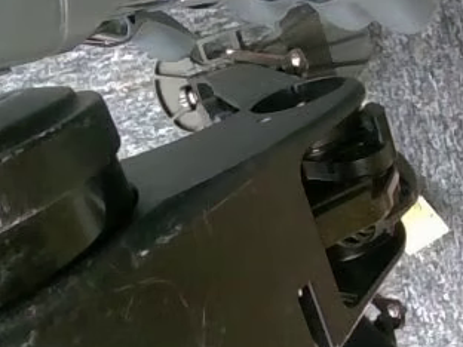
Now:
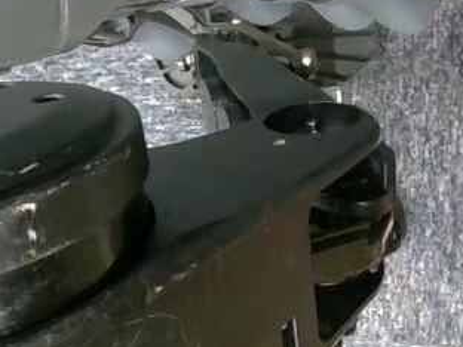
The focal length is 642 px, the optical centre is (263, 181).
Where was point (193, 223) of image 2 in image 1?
[175, 191]
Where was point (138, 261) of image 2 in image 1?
[120, 229]
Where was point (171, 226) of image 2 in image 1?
[153, 199]
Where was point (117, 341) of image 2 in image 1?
[110, 310]
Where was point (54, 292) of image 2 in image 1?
[32, 266]
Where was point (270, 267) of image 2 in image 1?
[268, 229]
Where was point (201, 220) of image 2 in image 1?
[183, 188]
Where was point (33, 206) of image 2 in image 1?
out of view
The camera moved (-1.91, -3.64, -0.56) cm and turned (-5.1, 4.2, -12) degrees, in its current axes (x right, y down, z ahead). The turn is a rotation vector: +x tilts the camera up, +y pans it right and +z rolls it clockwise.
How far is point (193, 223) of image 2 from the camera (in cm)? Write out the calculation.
Same point in image 1: (175, 191)
Lens distortion: small
With the camera's turn undone = (175, 191) rotated by (5.1, -4.2, 12) degrees = (132, 110)
Parallax in y = 110 - 223 = -113 px
Pixels from centre = 110 - 181 = -71 px
Depth = (focal length * move down - pixels from centre * move ahead) / parallax = (642 * (-3.64) - (-71) * (-0.56)) / (-113) = (-2336.88 - 39.76) / (-113) = -2376.64 / (-113) = 21.0 cm
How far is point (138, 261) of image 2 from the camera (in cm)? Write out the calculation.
Same point in image 1: (120, 229)
Lens distortion: small
With the camera's turn undone = (120, 229) rotated by (5.1, -4.2, 12) degrees = (69, 136)
Parallax in y = 136 - 261 = -125 px
Pixels from centre = 136 - 181 = -45 px
Depth = (focal length * move down - pixels from centre * move ahead) / parallax = (642 * (-3.64) - (-45) * (-0.56)) / (-125) = (-2336.88 - 25.2) / (-125) = -2362.08 / (-125) = 18.9 cm
